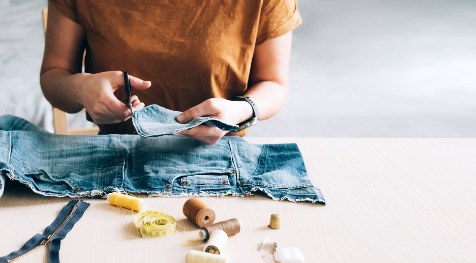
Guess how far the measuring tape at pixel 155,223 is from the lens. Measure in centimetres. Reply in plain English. Along the camera's viewing axis, the measuring tape at pixel 155,223 is 58.1cm out.
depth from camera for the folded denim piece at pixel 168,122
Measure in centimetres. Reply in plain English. In camera coordinates, the folded denim piece at pixel 168,122 has a depth of 73.2cm.
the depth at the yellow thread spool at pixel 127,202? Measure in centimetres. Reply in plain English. In this image, the depth of the yellow thread spool at pixel 127,202 is roughly 62.3cm.
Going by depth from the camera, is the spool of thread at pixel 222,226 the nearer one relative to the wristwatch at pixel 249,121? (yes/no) yes
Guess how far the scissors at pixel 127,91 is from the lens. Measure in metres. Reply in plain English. The estimated depth of the scissors at pixel 127,91 from the camera is 0.763m.
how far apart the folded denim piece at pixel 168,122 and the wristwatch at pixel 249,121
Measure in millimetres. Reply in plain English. The direct distance between the folded denim piece at pixel 168,122 and the wristwatch at pixel 249,121 works out to 187mm.
